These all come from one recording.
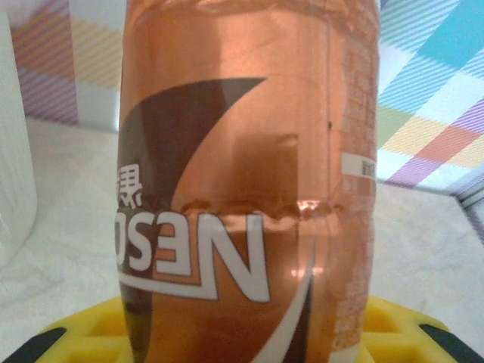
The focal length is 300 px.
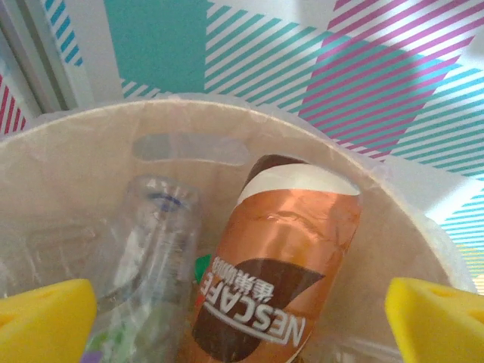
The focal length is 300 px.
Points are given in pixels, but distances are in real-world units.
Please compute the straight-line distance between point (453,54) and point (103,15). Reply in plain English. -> I get 26.3cm.
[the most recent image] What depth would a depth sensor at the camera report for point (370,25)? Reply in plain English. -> About 19.4cm.
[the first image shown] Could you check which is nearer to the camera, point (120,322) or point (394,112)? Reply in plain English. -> Closer: point (120,322)
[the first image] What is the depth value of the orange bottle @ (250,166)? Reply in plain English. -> Estimated at 5.4cm.
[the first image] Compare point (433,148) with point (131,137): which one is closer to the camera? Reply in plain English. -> Looks like point (131,137).
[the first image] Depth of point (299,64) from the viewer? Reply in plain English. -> The camera is 5.6cm from point (299,64).
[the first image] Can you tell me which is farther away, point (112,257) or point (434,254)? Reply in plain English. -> It's point (434,254).
